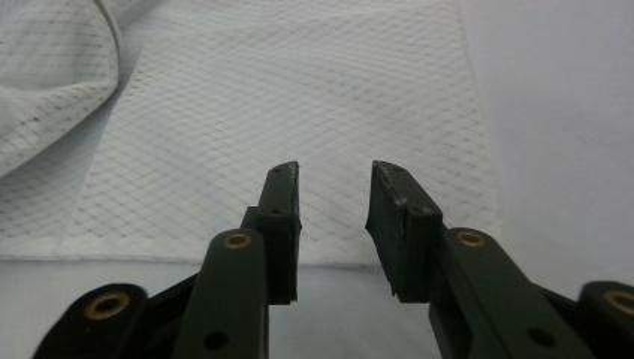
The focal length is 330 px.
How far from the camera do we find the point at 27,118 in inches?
6.96

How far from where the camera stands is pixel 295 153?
0.164 metres

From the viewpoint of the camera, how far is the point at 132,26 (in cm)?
25.1

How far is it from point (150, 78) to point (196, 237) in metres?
0.126

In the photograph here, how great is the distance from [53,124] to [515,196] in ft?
0.792

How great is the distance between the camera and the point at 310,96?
179 mm

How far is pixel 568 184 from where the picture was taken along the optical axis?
12.9 cm

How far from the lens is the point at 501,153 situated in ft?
0.464

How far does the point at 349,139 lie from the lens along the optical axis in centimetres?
16.1

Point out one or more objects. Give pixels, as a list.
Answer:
- mesh bag (299, 96)

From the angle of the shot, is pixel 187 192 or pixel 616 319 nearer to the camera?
pixel 616 319

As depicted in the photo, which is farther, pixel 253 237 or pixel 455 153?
pixel 455 153

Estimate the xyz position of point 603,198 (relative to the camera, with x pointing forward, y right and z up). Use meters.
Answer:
(0.124, 0.110, -0.007)

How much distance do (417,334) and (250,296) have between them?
3.27 inches

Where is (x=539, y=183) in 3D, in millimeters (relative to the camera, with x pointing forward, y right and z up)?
(132, 91, -2)

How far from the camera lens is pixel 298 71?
19.0cm

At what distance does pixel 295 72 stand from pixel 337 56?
0.026 meters

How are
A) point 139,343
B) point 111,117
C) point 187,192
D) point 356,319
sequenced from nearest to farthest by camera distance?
point 139,343, point 356,319, point 187,192, point 111,117
